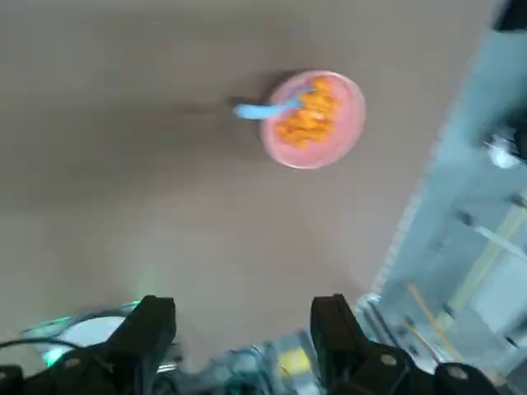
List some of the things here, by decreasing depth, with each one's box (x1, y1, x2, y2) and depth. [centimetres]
pink bowl: [261, 71, 366, 169]; 43.7 cm
blue spoon: [233, 89, 309, 119]; 35.2 cm

